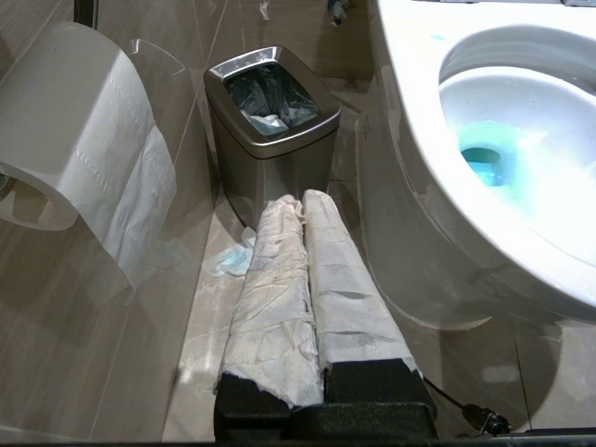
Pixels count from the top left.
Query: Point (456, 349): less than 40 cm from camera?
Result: No.
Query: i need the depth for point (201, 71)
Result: 69.9 cm.
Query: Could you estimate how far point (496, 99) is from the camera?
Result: 65.0 cm.
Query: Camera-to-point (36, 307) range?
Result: 31.0 cm.
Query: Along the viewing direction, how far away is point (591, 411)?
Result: 72.0 cm.
